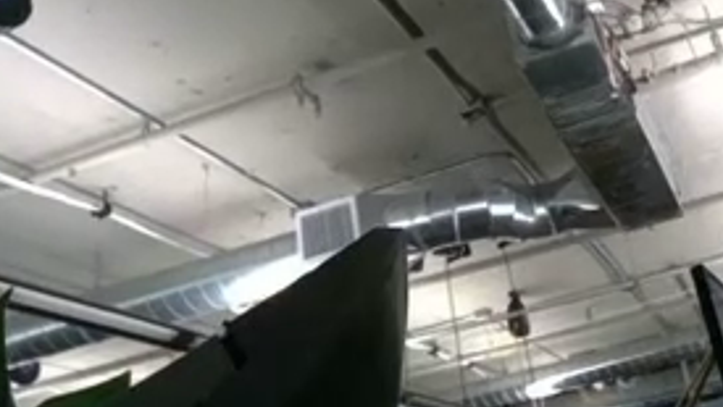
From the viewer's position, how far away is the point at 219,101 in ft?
11.11

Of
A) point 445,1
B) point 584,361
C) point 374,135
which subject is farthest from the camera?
point 584,361

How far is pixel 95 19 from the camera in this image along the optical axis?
2.93 meters

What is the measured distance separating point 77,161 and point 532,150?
192.3cm

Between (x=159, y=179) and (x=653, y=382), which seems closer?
(x=159, y=179)

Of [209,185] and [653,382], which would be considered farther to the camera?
[653,382]

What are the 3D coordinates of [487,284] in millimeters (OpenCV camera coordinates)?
(754, 478, 5061)

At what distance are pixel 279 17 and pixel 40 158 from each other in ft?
4.34

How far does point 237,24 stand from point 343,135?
0.79m

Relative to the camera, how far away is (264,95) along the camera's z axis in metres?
3.35

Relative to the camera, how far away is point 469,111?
3.49 metres

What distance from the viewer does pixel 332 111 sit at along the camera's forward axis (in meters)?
3.47

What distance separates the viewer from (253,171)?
3826 millimetres

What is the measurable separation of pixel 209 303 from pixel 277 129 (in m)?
0.99

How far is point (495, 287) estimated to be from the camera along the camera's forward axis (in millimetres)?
5088

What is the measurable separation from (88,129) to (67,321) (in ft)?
3.79

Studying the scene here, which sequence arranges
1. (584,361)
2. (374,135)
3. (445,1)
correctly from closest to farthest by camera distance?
1. (445,1)
2. (374,135)
3. (584,361)

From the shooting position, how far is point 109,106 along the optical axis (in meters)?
3.38

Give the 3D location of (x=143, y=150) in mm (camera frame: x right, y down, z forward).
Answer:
(-873, -223, 3634)

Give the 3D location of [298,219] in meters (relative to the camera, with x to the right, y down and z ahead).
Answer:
(-0.262, 0.062, 3.834)

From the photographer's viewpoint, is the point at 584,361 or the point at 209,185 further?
the point at 584,361

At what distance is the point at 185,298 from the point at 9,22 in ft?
5.93

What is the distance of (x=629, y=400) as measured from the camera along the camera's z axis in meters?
5.72
